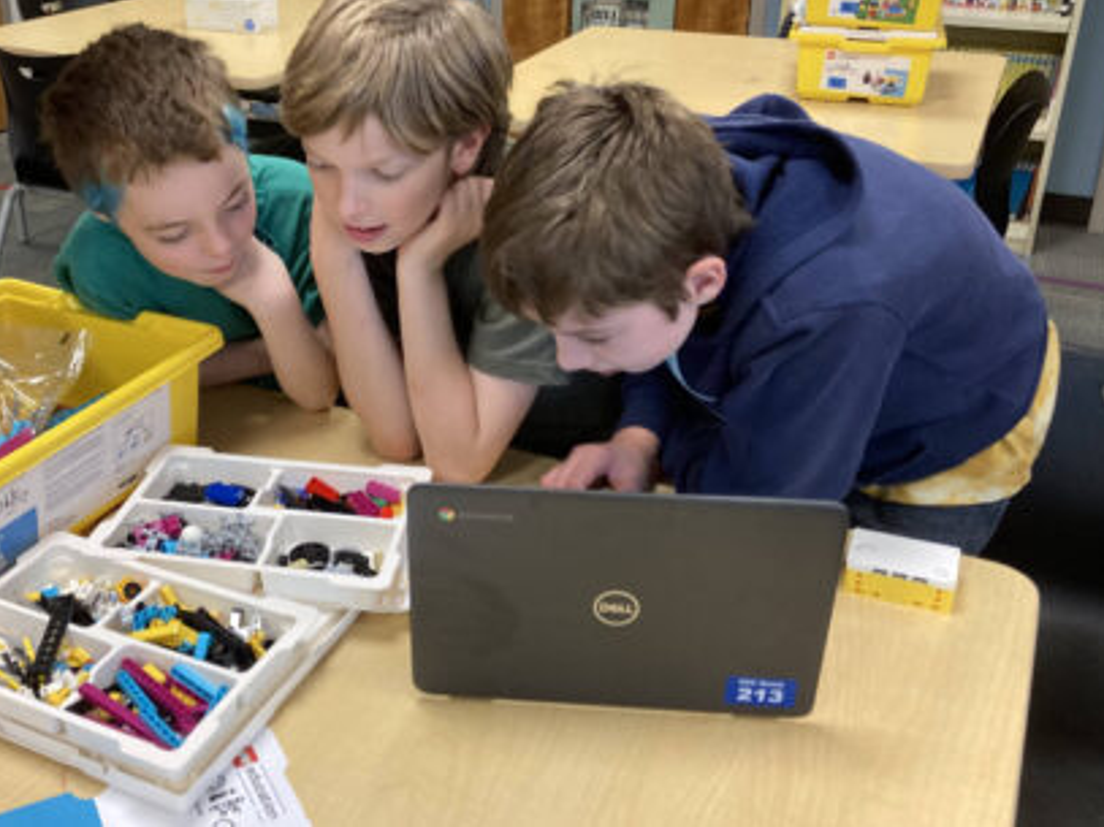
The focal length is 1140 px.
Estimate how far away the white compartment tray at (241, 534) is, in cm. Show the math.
Endpoints: (91, 534), (407, 565)
Actual size ≈ 28.5 cm
Size in pixels = sqrt((407 - 91)^2 + (565 - 534)^2) = 318 px
Distance from the camera = focal length * actual size / size in pixels = 1140 * 28.5 / 318 = 102.2 cm
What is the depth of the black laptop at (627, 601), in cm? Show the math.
Endpoints: (409, 590), (834, 609)
Actual size ≈ 30.5 cm
Size in pixels = sqrt((834 - 409)^2 + (609 - 590)^2) = 425 px
Distance from the camera = focal length * actual size / size in pixels = 1140 * 30.5 / 425 = 81.8 cm
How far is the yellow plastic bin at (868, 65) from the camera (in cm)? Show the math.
Endpoints: (791, 37), (944, 41)
Actual size ≈ 31.2 cm
Size in pixels = sqrt((944 - 791)^2 + (41 - 37)^2) = 153 px
Distance from the camera = focal length * actual size / size in pixels = 1140 * 31.2 / 153 = 232.5 cm
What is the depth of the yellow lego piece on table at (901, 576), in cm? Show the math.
Endpoints: (845, 561), (958, 581)
Actual size ≈ 9.7 cm
Size in pixels = sqrt((958 - 845)^2 + (581 - 561)^2) = 115 px
Distance from the camera = focal length * actual size / size in pixels = 1140 * 9.7 / 115 = 96.2 cm
